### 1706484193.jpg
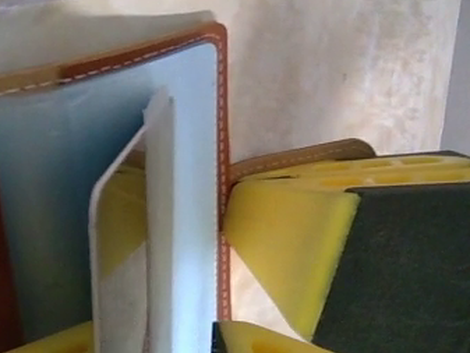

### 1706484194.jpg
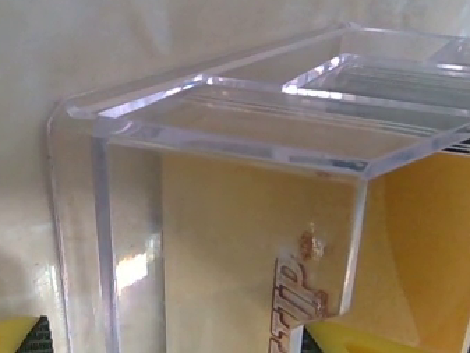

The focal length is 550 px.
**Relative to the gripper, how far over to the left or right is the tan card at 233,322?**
Right: 1.2 cm

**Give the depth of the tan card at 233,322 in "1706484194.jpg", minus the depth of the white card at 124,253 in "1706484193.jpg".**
2.3 cm

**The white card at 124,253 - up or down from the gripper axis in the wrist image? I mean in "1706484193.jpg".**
Up

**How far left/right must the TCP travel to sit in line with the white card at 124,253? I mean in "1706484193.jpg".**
Left: 0.7 cm

